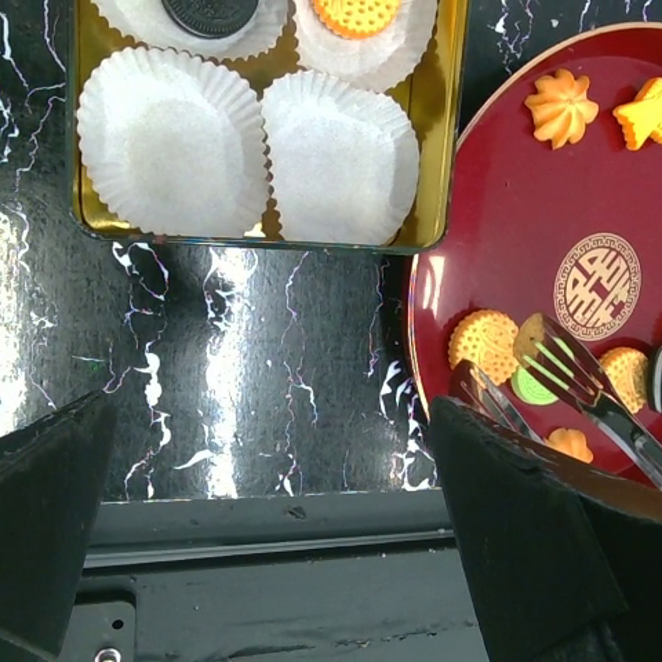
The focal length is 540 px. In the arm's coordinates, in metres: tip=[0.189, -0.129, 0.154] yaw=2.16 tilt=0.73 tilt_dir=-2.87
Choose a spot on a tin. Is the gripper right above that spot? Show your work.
Tin: pixel (448, 166)
Spot straight below the gripper: (201, 323)
Gap right in the picture ≈ 0.109 m
Gap up in the picture ≈ 0.080 m
Picture right, in the arm's axes = (cos(yaw), sin(yaw)) = (cos(2.16), sin(2.16)) = (-0.556, 0.831)
Picture up, in the arm's axes = (-sin(yaw), cos(yaw)) = (-0.831, -0.556)
Move = gap right · picture right + gap up · picture up = 0.109 · (-0.556, 0.831) + 0.080 · (-0.831, -0.556) = (-0.127, 0.046) m
Target = tip + move = (0.189, -0.129) + (-0.127, 0.046) = (0.062, -0.083) m
Distance to move = √((-0.127)² + 0.046²) = 0.135 m
Lined up (within 0.02 m)? 0.135 ≥ 0.02, so no
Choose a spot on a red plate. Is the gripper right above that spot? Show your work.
Red plate: pixel (501, 207)
Spot straight below the gripper: (201, 323)
Gap right in the picture ≈ 0.178 m
Gap up in the picture ≈ 0.066 m
Picture right, in the arm's axes = (cos(yaw), sin(yaw)) = (cos(2.16), sin(2.16)) = (-0.556, 0.831)
Picture up, in the arm's axes = (-sin(yaw), cos(yaw)) = (-0.831, -0.556)
Move = gap right · picture right + gap up · picture up = 0.178 · (-0.556, 0.831) + 0.066 · (-0.831, -0.556) = (-0.154, 0.111) m
Target = tip + move = (0.189, -0.129) + (-0.154, 0.111) = (0.035, -0.018) m
Distance to move = √((-0.154)² + 0.111²) = 0.190 m
Lined up (within 0.02 m)? 0.190 ≥ 0.02, so no
